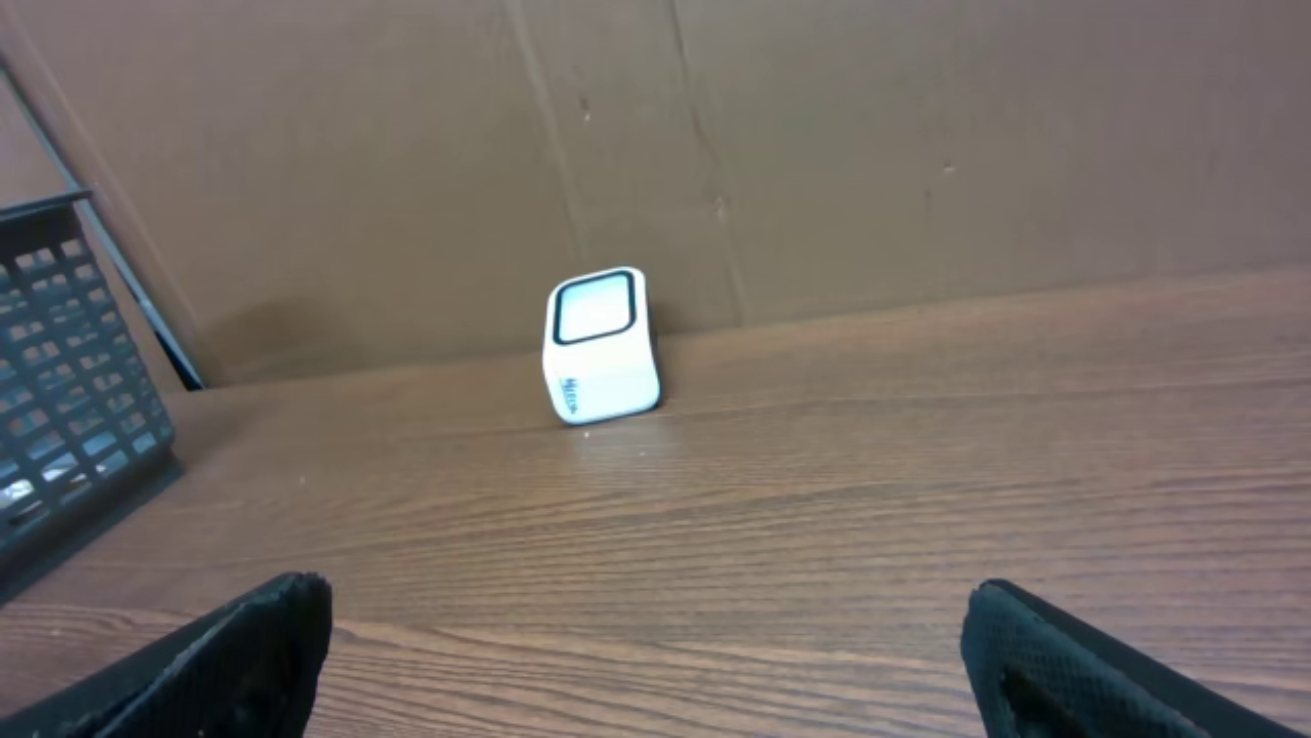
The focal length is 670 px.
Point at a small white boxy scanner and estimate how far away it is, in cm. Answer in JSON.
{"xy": [599, 345], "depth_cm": 53.4}
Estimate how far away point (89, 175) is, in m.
0.838
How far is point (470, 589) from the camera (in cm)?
40.1
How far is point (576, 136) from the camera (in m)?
0.618
